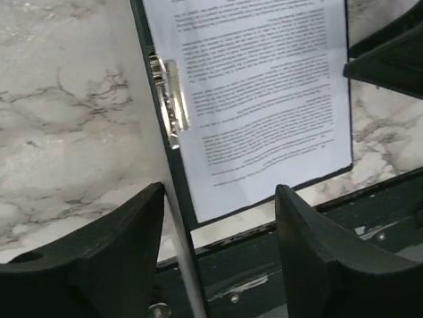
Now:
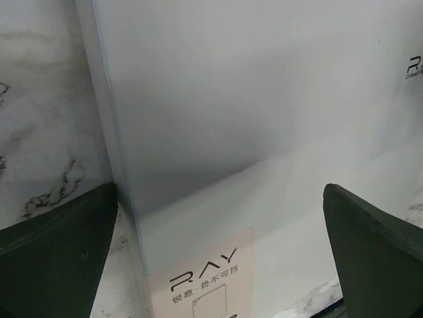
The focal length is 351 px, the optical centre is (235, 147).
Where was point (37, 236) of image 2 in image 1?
on the gripper
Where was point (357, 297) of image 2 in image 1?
on the gripper
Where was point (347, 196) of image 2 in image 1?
on the gripper
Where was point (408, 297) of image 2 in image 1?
on the gripper
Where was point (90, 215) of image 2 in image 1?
on the gripper
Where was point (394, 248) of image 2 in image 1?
on the gripper
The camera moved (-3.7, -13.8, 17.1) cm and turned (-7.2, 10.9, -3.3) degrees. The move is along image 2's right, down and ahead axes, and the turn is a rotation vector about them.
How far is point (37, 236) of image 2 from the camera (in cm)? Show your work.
Same point in image 1: it moves with the camera, so can't triangulate
Estimated depth ≈ 9.0 cm
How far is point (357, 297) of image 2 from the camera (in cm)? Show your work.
Same point in image 1: it moves with the camera, so can't triangulate
Estimated depth ≈ 10.9 cm
